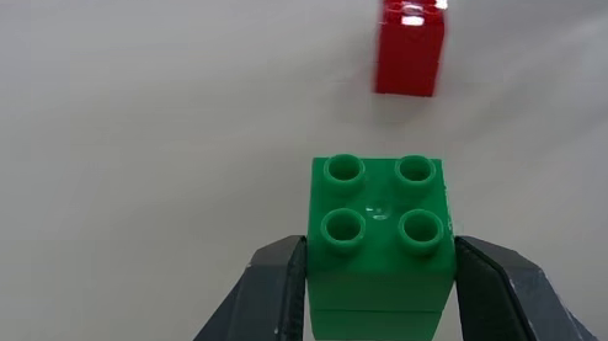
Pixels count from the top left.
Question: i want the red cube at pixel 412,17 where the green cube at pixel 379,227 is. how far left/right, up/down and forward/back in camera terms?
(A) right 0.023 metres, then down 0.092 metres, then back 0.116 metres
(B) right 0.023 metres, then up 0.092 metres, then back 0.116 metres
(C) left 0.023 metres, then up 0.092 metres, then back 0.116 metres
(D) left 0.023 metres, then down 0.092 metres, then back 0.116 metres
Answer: D

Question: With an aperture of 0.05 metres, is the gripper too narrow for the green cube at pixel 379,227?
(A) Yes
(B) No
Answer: B

